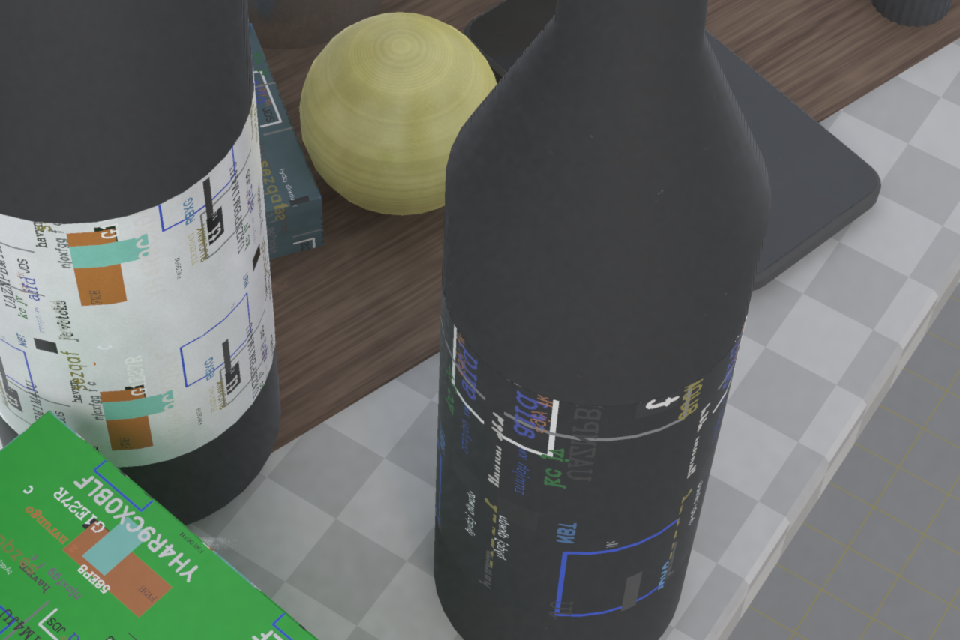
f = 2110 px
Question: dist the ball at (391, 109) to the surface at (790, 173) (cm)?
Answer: about 14.6 centimeters

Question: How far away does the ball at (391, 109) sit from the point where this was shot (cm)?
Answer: about 66.4 centimeters

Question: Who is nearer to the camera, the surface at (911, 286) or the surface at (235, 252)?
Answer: the surface at (235, 252)

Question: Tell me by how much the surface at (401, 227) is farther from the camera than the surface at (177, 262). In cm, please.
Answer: about 17.2 centimeters

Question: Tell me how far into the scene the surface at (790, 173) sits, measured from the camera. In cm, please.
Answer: about 72.0 centimeters

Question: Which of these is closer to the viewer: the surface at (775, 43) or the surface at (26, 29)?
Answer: the surface at (26, 29)

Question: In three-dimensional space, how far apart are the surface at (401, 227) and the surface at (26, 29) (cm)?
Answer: about 26.6 centimeters

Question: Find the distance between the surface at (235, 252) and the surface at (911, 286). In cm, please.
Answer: about 25.6 centimeters

